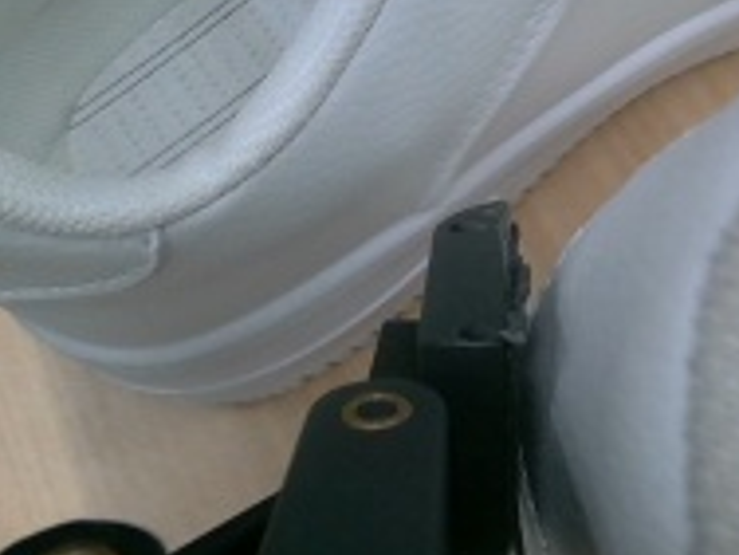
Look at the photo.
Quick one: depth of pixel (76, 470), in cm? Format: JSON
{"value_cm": 19.0}

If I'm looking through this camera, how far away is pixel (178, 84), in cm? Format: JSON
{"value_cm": 18.2}

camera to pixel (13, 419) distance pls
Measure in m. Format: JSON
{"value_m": 0.197}

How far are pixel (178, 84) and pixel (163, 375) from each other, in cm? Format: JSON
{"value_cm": 6.2}

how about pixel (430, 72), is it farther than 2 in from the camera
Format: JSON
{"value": true}

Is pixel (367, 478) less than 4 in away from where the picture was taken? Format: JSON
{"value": true}

